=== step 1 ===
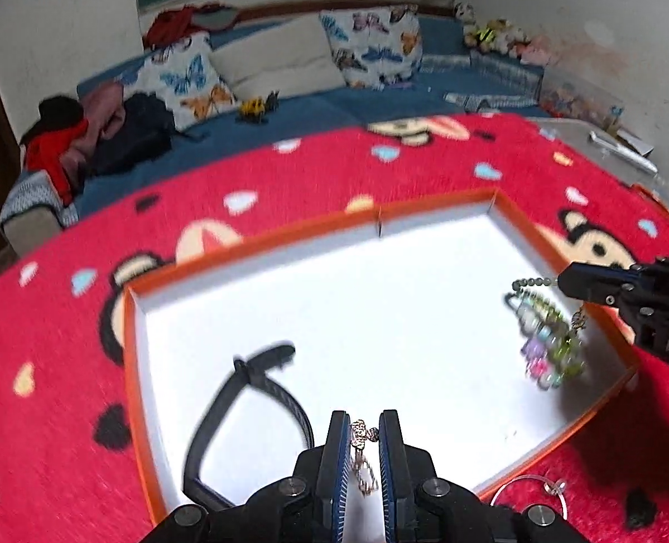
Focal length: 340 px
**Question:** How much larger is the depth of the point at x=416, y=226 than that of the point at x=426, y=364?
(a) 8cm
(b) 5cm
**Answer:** a

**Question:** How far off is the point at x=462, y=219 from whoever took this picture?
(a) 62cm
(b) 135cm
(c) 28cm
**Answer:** c

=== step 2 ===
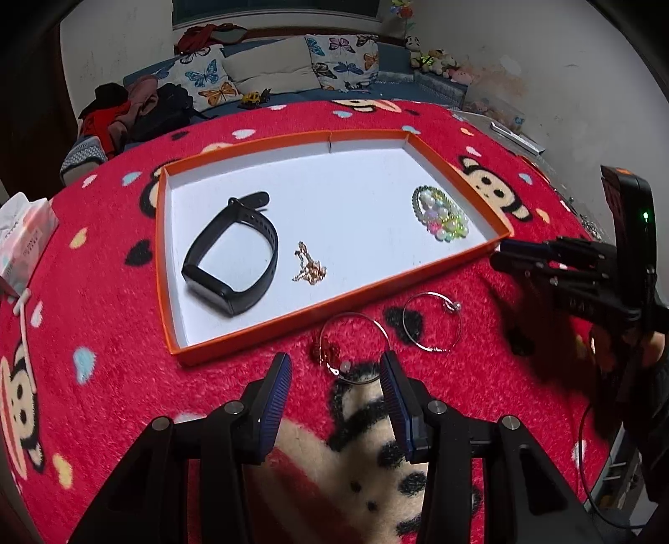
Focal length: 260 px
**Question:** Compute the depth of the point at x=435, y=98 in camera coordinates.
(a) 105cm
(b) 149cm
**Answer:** b

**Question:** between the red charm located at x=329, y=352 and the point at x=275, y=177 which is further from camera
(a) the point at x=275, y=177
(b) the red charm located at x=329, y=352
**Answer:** a

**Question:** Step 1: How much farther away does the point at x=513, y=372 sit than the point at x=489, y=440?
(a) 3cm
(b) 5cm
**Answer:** a

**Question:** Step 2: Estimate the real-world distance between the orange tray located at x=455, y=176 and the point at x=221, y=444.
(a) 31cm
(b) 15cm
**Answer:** a

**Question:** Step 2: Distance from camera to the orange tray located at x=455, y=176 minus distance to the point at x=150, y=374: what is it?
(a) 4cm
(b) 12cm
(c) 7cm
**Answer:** b

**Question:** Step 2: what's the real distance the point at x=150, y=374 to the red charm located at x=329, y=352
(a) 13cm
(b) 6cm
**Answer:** a

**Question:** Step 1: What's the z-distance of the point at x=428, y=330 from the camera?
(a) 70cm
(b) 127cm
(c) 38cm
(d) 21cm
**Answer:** d

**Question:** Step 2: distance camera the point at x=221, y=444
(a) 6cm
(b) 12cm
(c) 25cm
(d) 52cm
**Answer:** a

